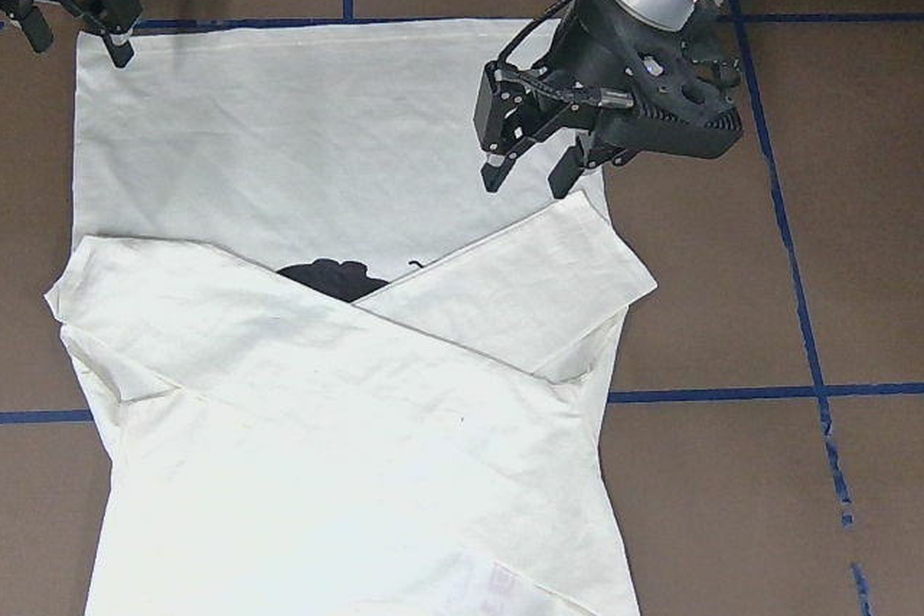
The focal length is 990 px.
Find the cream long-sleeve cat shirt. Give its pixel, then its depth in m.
(343, 437), 0.816 m
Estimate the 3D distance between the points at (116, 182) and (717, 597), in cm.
62.5
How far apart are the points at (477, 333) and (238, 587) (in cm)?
28.6
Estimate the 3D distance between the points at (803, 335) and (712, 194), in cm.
15.4
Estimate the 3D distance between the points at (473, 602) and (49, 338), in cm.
41.6
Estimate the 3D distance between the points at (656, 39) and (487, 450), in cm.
38.9
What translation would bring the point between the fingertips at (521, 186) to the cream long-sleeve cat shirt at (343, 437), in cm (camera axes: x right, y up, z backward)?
-13.7, -19.8, -8.8
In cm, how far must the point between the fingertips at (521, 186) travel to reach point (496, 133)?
8.0
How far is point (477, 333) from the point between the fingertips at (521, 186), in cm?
18.1
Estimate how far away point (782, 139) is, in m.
0.966
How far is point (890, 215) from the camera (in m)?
0.934
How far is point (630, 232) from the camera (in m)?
0.912
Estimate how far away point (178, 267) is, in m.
0.867
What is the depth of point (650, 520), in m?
0.808
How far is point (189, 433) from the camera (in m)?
0.807
